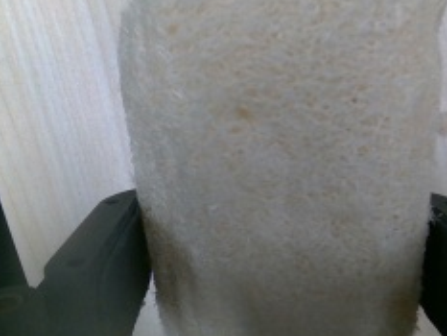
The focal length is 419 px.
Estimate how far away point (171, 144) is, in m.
0.069
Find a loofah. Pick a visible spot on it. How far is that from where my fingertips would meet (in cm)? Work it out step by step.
Where the fingertips would meet: at (272, 216), depth ~ 11.2 cm
Loofah: at (285, 175), depth ~ 6.6 cm
Ahead = object depth - fingertip depth = 6.6 - 11.2 = -4.6 cm
Right of the fingertips ~ -0.2 cm
Down from the fingertips ~ -0.9 cm
Total distance = sqrt(ahead**2 + right**2 + down**2) = sqrt((-4.6)**2 + (-0.2)**2 + (-0.9)**2) = 4.7 cm
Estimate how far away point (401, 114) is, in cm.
6.3
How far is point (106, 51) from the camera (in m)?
0.133
